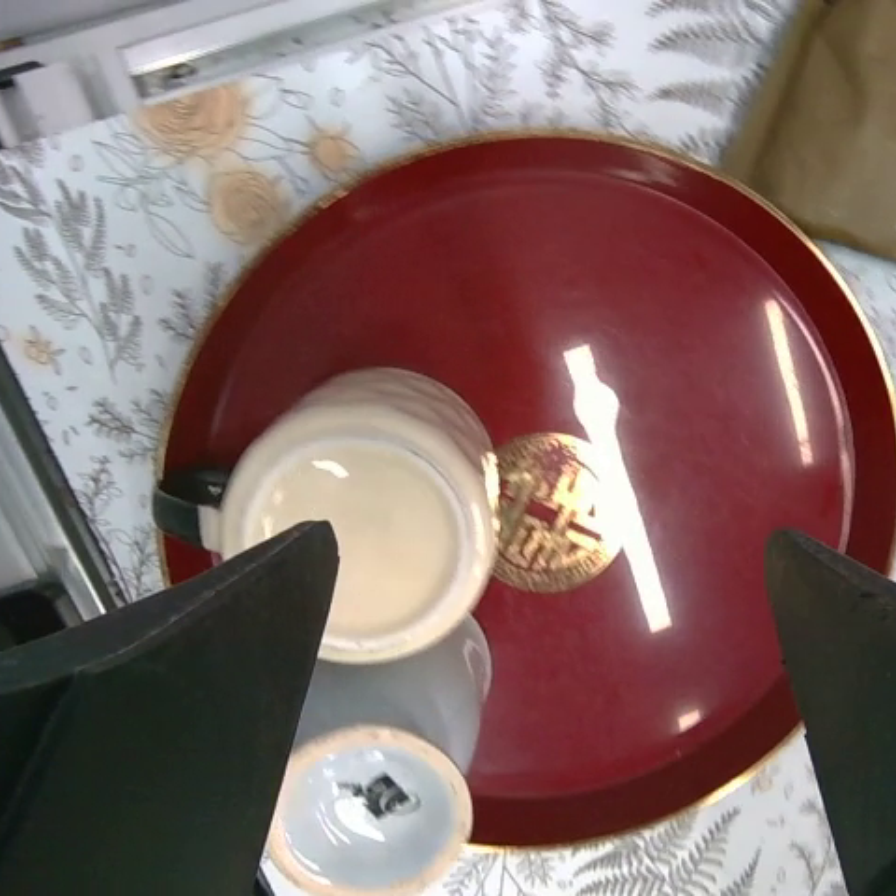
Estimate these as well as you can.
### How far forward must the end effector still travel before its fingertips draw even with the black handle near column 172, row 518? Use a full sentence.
The fingertips would draw even with the black handle near column 172, row 518 after a forward move of 5.3 cm.

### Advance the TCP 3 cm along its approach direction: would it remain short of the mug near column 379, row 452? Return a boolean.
true

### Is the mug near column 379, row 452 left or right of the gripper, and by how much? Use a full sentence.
For the fingers to line up with the mug near column 379, row 452, the hand should shift 5.0 cm left.

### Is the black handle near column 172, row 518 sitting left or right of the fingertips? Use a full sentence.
To bring the tool in line with the black handle near column 172, row 518, nudge it left.

